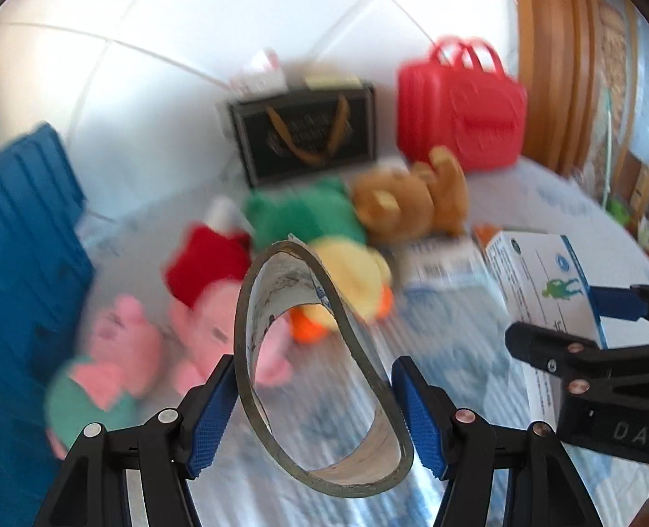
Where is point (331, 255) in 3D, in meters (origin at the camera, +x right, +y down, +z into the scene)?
(0.006, -0.007, 0.252)

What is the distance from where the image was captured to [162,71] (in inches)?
16.55

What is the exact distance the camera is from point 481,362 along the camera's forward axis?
0.241 m

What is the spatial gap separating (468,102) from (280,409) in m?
0.555

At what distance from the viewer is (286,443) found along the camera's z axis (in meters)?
0.207

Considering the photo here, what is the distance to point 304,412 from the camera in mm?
227

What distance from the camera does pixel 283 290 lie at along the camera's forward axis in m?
0.144

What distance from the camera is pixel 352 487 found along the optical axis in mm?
78

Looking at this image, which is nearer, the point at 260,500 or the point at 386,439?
the point at 386,439

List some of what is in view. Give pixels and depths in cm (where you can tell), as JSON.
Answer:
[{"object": "desk", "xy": [565, 212]}, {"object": "tape roll", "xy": [314, 362], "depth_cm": 26.4}]

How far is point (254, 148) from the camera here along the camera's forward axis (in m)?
0.489

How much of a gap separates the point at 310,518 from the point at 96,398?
216 mm

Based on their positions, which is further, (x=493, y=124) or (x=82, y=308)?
(x=493, y=124)

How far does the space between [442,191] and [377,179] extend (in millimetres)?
89

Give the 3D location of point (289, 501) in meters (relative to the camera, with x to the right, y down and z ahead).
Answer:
(-0.028, 0.193, 0.167)

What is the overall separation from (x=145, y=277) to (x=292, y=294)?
1.197ft

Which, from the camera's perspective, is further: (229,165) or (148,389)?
(229,165)

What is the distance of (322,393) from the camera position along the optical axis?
24.0cm
